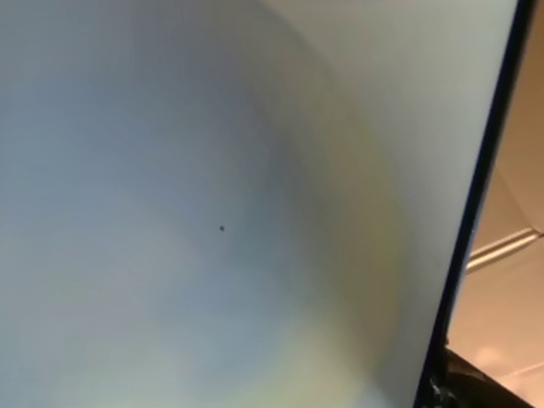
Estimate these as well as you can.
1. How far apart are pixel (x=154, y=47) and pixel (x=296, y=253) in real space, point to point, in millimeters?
34 millimeters.
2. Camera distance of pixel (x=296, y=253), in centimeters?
8.0 centimeters.
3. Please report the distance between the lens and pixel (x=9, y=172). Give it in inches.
2.8 inches.
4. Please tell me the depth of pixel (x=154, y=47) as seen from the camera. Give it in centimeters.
6.7 centimeters.
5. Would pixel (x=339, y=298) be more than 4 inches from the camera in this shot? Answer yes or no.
No.
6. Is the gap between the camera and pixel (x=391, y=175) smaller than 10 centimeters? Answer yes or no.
Yes.
